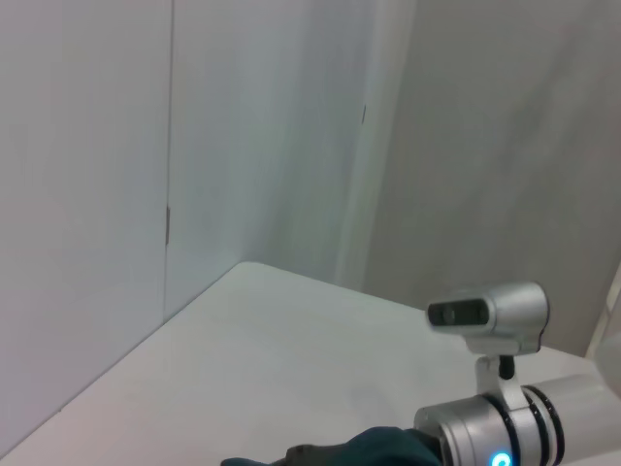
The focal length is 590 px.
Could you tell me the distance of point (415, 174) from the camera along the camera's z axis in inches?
59.27

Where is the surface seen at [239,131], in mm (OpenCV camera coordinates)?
(-80, -128, 726)

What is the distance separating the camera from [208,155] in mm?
672

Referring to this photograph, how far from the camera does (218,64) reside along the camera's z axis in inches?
24.99

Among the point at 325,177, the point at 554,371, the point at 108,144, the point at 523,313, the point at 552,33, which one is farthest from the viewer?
the point at 552,33

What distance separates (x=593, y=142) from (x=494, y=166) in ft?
0.746

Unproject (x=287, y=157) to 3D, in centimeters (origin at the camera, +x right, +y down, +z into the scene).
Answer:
(-2.5, -12.0, 90.6)

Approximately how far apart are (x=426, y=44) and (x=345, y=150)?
0.409 m

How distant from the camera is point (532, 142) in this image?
1435 millimetres

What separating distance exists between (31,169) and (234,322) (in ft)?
1.143

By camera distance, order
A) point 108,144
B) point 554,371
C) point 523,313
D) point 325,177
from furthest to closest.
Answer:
point 325,177
point 554,371
point 108,144
point 523,313

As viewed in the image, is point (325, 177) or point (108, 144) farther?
point (325, 177)

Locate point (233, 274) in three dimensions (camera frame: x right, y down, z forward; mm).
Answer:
(-99, 54, 826)

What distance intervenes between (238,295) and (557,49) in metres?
1.016

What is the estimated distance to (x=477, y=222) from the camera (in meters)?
1.525

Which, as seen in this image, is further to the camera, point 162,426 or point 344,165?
point 344,165

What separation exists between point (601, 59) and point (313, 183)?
0.784 m

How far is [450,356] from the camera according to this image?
723 mm

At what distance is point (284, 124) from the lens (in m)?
0.856

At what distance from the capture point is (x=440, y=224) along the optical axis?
1.546 metres

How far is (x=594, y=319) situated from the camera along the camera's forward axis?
1545 mm

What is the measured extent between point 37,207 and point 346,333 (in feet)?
1.350

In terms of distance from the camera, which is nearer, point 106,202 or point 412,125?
point 106,202
